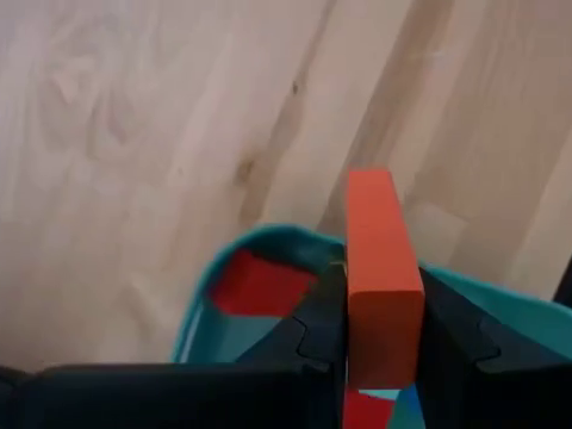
### What is the depth value of the orange bar @ <386, 299>? No need to be exact.
0.07 meters

### What's the range from the camera to the teal bin @ <217, 335>? No need to be exact.
0.24 meters

